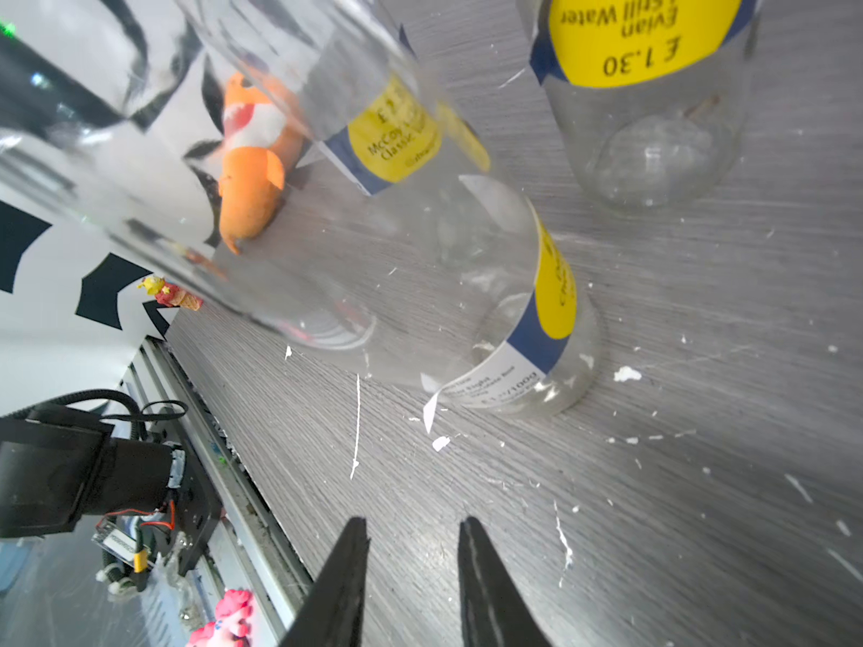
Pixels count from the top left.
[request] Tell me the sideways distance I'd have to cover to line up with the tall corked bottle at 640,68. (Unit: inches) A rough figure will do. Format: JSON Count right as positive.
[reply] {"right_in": 3}
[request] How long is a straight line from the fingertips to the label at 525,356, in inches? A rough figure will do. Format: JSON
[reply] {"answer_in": 2}
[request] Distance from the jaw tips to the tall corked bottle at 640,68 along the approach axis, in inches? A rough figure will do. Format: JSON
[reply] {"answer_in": 3}
